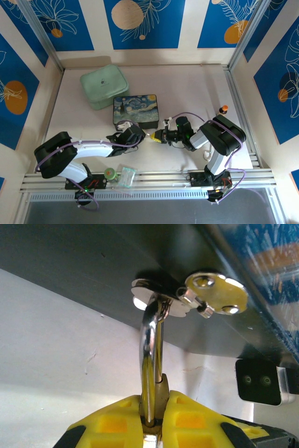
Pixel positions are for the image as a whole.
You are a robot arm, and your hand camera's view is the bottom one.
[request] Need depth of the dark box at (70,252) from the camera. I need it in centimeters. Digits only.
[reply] 5.4
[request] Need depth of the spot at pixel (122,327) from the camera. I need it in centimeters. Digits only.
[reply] 12.8
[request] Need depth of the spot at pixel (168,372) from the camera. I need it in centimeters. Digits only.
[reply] 16.5
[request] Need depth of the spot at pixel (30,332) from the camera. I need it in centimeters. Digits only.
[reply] 9.1
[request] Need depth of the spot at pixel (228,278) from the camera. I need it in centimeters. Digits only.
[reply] 4.8
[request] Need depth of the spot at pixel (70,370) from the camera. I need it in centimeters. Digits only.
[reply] 10.6
